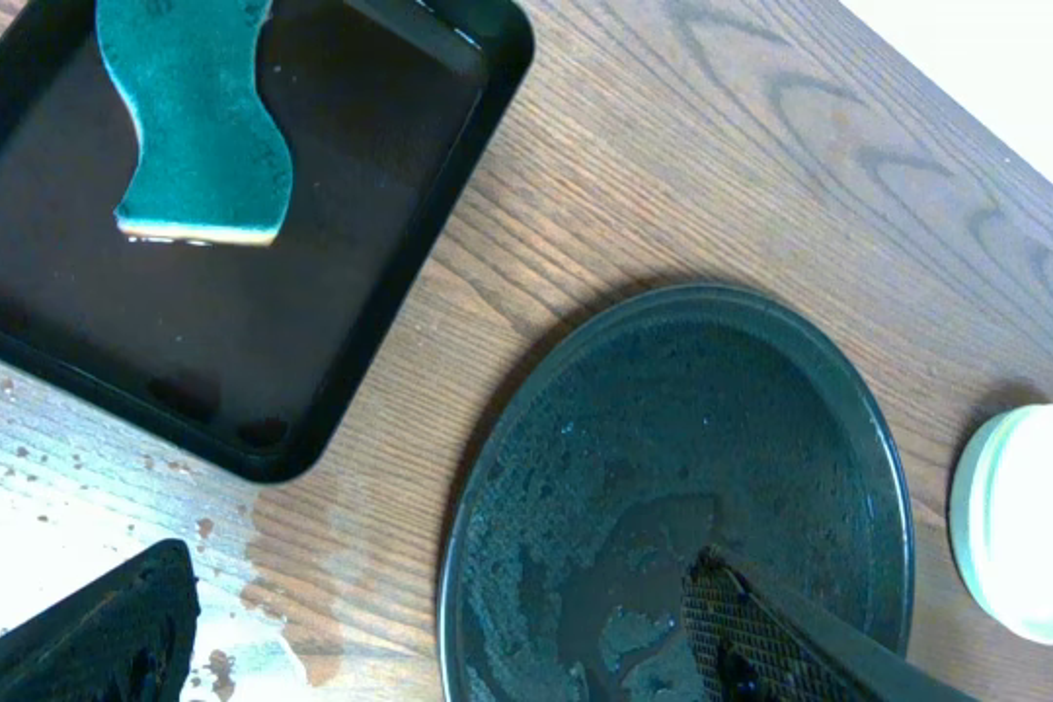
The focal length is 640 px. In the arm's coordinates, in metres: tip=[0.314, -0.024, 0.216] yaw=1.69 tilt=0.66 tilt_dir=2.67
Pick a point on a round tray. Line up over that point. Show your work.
Round tray: at (693, 449)
Where the gripper would land: (254, 456)
Offset right in the image: about 0.265 m
Offset up in the image: about -0.002 m
Image right, in the arm's axes = (cos(yaw), sin(yaw)) = (cos(1.69), sin(1.69)) = (-0.119, 0.993)
Image up, in the arm's axes = (-sin(yaw), cos(yaw)) = (-0.993, -0.119)
Move = offset right * image right + offset up * image up = 0.265 * (-0.119, 0.993) + (-0.002) * (-0.993, -0.119) = (-0.030, 0.263) m
Target = tip + move = (0.314, -0.024) + (-0.030, 0.263) = (0.284, 0.239) m
Distance to move = sqrt((-0.030)^2 + 0.263^2) = 0.265 m
Lined up before moving (within 0.02 m)? 0.265 >= 0.02, so no
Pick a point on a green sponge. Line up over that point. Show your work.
Green sponge: at (194, 135)
Where the gripper would land: (254, 456)
Offset right in the image: about -0.033 m
Offset up in the image: about 0.139 m
Image right, in the arm's axes = (cos(yaw), sin(yaw)) = (cos(1.69), sin(1.69)) = (-0.119, 0.993)
Image up, in the arm's axes = (-sin(yaw), cos(yaw)) = (-0.993, -0.119)
Move = offset right * image right + offset up * image up = -0.033 * (-0.119, 0.993) + 0.139 * (-0.993, -0.119) = (-0.134, -0.049) m
Target = tip + move = (0.314, -0.024) + (-0.134, -0.049) = (0.180, -0.073) m
Distance to move = sqrt((-0.134)^2 + (-0.049)^2) = 0.143 m
Lined up before moving (within 0.02 m)? 0.143 >= 0.02, so no
